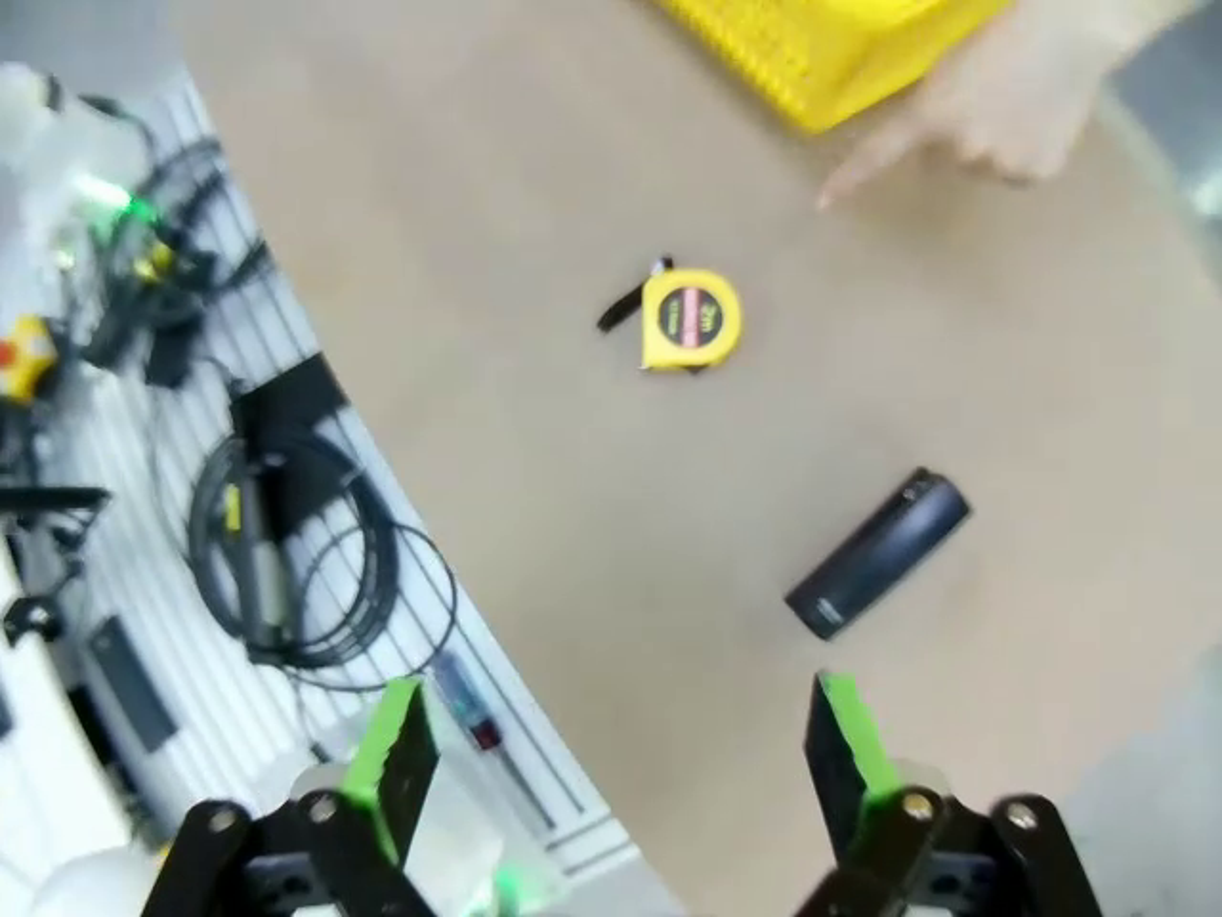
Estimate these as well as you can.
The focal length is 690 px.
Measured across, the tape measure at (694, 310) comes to 58 mm.
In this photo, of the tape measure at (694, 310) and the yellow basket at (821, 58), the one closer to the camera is the yellow basket.
